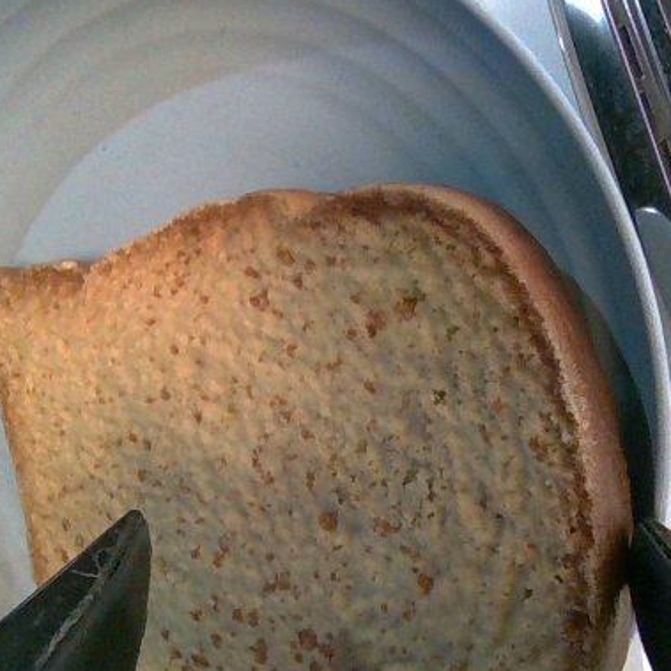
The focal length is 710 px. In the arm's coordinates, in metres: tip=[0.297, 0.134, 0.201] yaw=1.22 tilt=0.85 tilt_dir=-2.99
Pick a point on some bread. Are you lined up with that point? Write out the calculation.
Bread: at (312, 480)
Spot straight below the gripper: (418, 539)
Offset right in the picture ≈ -0.021 m
Offset up in the picture ≈ 0.010 m
Picture right, in the arm's axes = (cos(yaw), sin(yaw)) = (cos(1.22), sin(1.22)) = (0.344, 0.939)
Picture up, in the arm's axes = (-sin(yaw), cos(yaw)) = (-0.939, 0.344)
Move = offset right × picture right + offset up × picture up = -0.021 × (0.344, 0.939) + 0.010 × (-0.939, 0.344) = (-0.017, -0.016) m
Target = tip + move = (0.297, 0.134) + (-0.017, -0.016) = (0.280, 0.118) m
Length of the move = √((-0.017)² + (-0.016)²) = 0.023 m
Lined up (within 0.02 m)? 0.023 ≥ 0.02, so no
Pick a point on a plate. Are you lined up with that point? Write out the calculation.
Plate: at (208, 108)
Spot straight below the gripper: (418, 539)
Offset right in the picture ≈ -0.049 m
Offset up in the picture ≈ 0.091 m
Picture right, in the arm's axes = (cos(yaw), sin(yaw)) = (cos(1.22), sin(1.22)) = (0.344, 0.939)
Picture up, in the arm's axes = (-sin(yaw), cos(yaw)) = (-0.939, 0.344)
Move = offset right × picture right + offset up × picture up = -0.049 × (0.344, 0.939) + 0.091 × (-0.939, 0.344) = (-0.102, -0.015) m
Target = tip + move = (0.297, 0.134) + (-0.102, -0.015) = (0.195, 0.119) m
Length of the move = √((-0.102)² + (-0.015)²) = 0.103 m
Lined up (within 0.02 m)? 0.103 ≥ 0.02, so no
